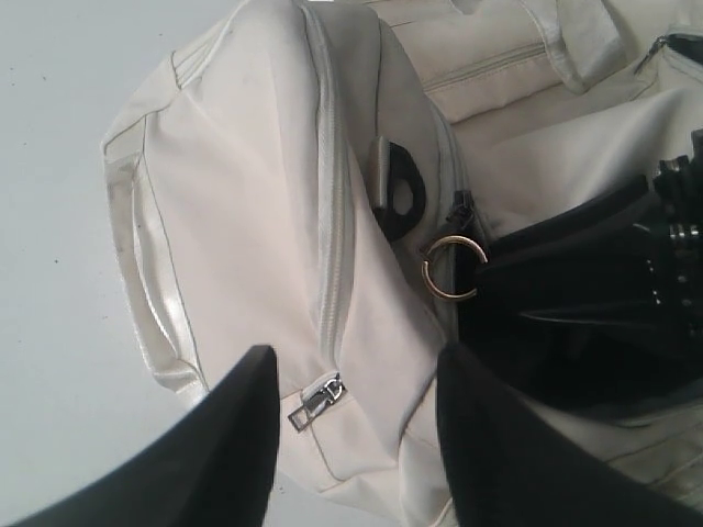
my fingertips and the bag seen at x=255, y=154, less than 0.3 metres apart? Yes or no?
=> yes
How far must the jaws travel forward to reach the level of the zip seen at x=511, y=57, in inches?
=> Roughly 14.1 inches.
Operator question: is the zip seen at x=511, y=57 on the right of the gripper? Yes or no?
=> yes
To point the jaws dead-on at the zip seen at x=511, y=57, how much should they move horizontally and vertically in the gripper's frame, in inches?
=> Right 5.0 inches, up 2.1 inches.
